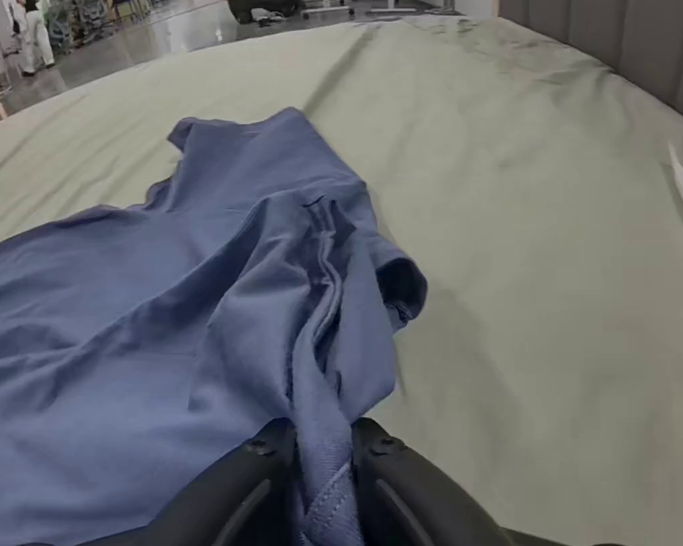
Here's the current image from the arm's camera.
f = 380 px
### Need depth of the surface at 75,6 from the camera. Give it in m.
Close to 4.173 m.

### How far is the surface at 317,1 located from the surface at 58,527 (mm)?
4538 mm or so.

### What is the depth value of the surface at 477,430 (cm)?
Its depth is about 18.5 cm.

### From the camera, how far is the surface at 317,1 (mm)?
Estimated at 3459 mm.

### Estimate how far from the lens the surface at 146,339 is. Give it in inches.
Somewhere near 8.1 in.

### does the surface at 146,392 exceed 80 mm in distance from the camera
yes

